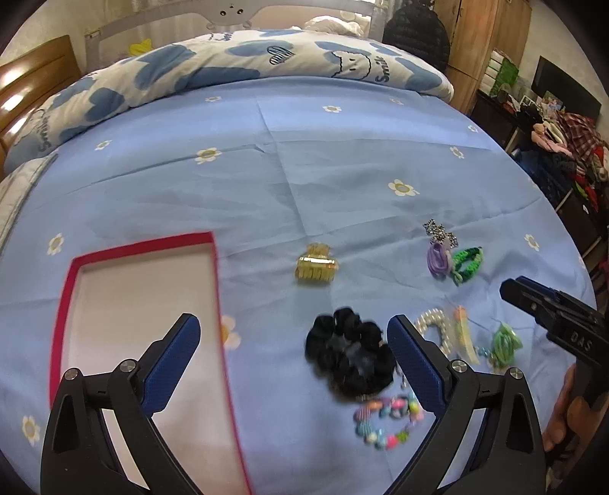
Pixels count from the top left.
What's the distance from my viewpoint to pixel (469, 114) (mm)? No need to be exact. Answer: 1331
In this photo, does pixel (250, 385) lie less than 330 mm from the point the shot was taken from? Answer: yes
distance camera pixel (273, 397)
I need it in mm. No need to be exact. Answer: 170
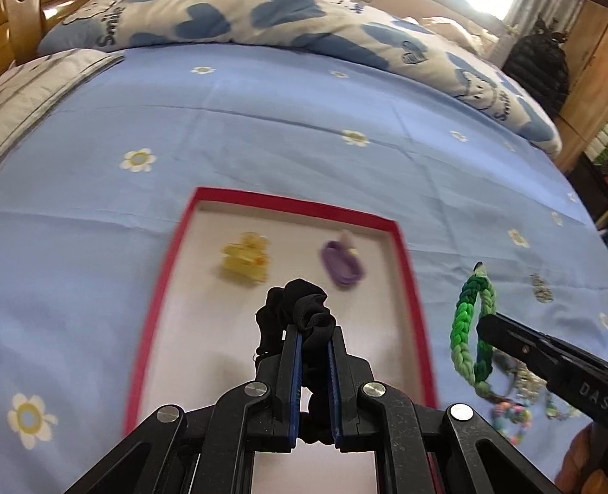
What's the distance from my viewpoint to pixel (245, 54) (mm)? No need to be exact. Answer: 584
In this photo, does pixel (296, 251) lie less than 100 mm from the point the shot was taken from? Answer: no
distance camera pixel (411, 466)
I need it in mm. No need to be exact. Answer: 45
